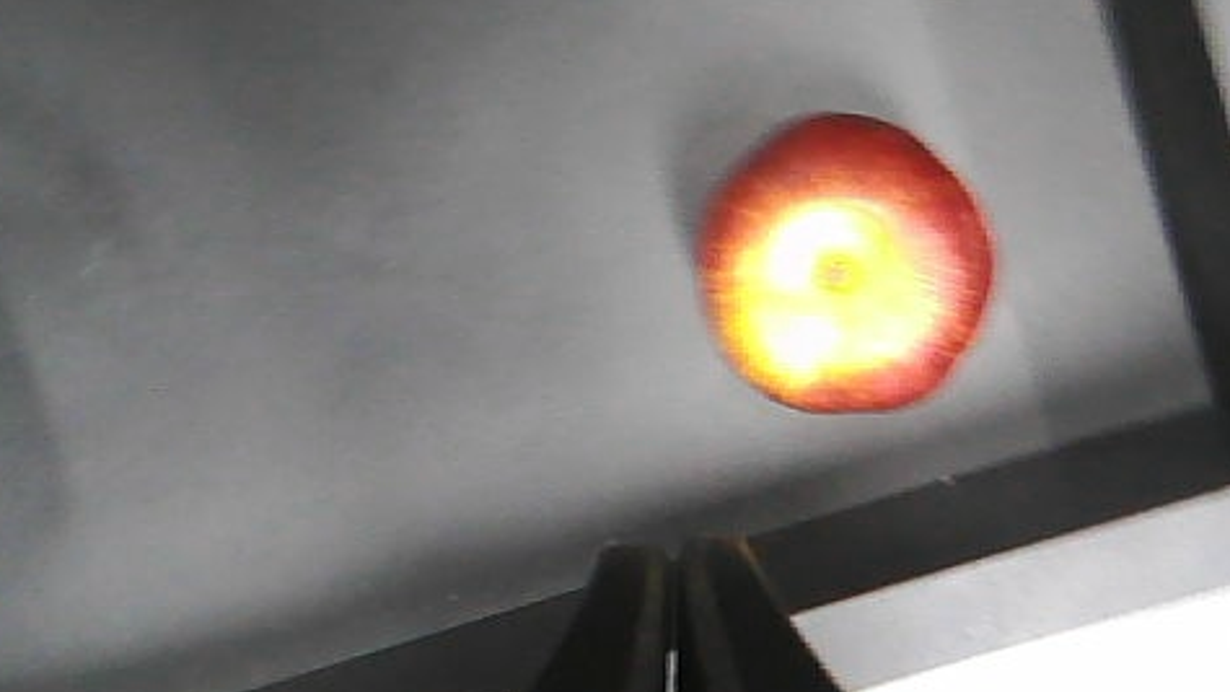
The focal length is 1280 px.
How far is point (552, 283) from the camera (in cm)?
34.9
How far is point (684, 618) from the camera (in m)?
0.100
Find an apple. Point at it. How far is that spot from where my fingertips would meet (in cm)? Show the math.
Where the fingertips would meet: pixel (670, 636), depth ≈ 12.0 cm
Apple: pixel (848, 247), depth ≈ 28.7 cm
Forward = object depth − fingertip depth = 28.7 − 12.0 = 16.7 cm
Right of the fingertips ≈ 4.0 cm
Down from the fingertips ≈ -4.5 cm
Straight-line distance = √(forward² + right² + down²) = √(16.7² + 4.0² + (-4.5)²) = 17.8 cm
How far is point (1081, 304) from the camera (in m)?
0.352
